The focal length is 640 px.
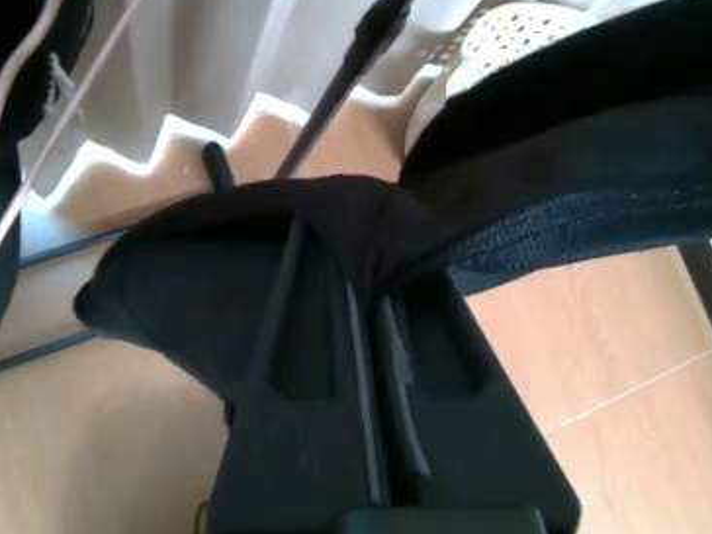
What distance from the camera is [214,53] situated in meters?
0.967

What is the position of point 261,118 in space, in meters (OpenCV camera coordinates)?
(-0.206, -0.319, 1.344)

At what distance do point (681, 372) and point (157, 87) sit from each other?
1332 mm

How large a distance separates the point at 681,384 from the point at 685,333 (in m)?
0.121

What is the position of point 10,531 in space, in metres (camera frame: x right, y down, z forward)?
(-0.585, 0.448, 1.056)

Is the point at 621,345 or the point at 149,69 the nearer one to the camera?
the point at 149,69

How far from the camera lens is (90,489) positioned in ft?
3.649

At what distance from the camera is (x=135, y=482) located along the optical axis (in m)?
1.142

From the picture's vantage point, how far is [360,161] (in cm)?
140.9

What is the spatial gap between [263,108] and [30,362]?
0.682m

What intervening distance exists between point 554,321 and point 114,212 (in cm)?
99.8

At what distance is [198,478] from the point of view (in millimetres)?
1182

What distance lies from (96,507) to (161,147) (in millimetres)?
685

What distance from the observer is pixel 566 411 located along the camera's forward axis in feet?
4.844

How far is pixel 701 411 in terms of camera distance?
1.558 m

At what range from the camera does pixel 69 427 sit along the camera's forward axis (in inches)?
44.06

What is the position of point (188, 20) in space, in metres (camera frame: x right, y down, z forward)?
(-0.243, -0.357, 0.891)

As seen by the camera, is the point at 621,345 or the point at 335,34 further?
the point at 621,345

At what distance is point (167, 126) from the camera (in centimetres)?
125.7

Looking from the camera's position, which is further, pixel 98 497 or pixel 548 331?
pixel 548 331

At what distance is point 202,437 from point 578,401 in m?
0.836
